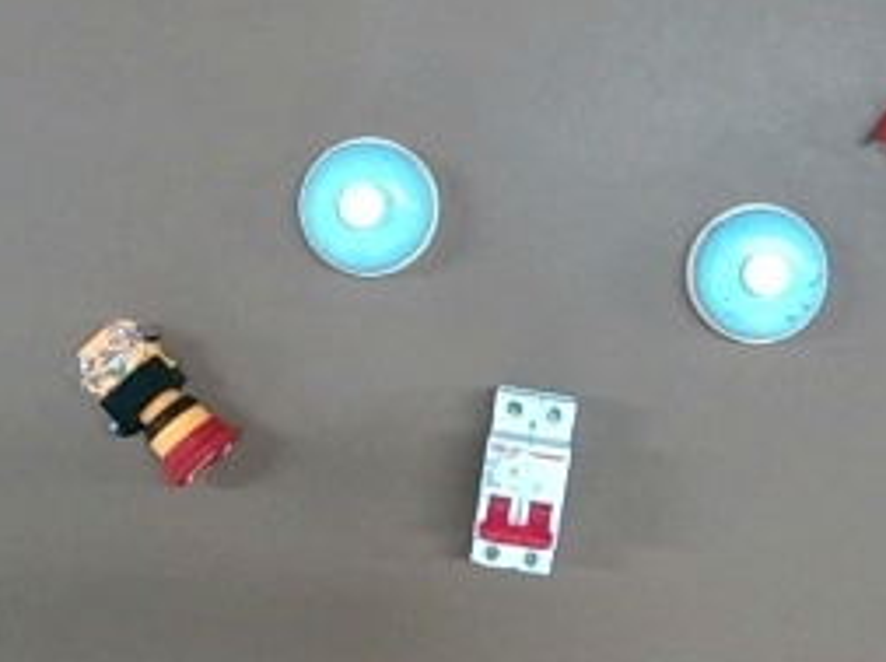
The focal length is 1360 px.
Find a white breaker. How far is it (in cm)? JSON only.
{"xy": [534, 422], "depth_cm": 59.0}
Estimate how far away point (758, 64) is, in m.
0.63
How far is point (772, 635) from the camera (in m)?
0.63
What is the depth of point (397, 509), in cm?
63.7
